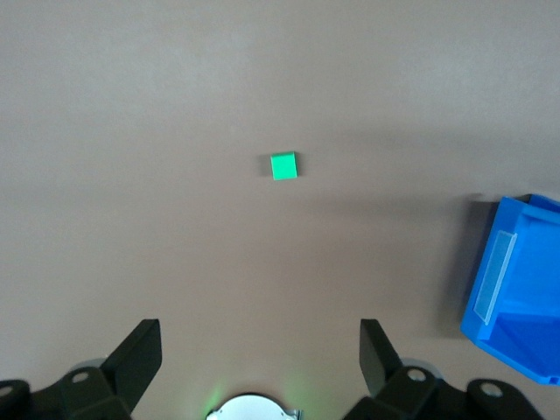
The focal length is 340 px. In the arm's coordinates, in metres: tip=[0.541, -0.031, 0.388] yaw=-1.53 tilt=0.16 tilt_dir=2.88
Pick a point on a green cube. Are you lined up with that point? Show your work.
Green cube: at (284, 170)
Where the gripper would land: (287, 197)
Error right in the image ~ -0.002 m
Error up in the image ~ 0.042 m
Image right, in the arm's axes = (cos(yaw), sin(yaw)) = (cos(-1.53), sin(-1.53)) = (0.041, -0.999)
Image up, in the arm's axes = (-sin(yaw), cos(yaw)) = (0.999, 0.041)
Move = error right * image right + error up * image up = -0.002 * (0.041, -0.999) + 0.042 * (0.999, 0.041) = (0.042, 0.004) m
Target = tip + move = (0.541, -0.031) + (0.042, 0.004) = (0.583, -0.027) m
Distance to move = sqrt(0.042**2 + 0.004**2) = 0.042 m
Lined up (within 0.02 m)? 0.042 >= 0.02, so no
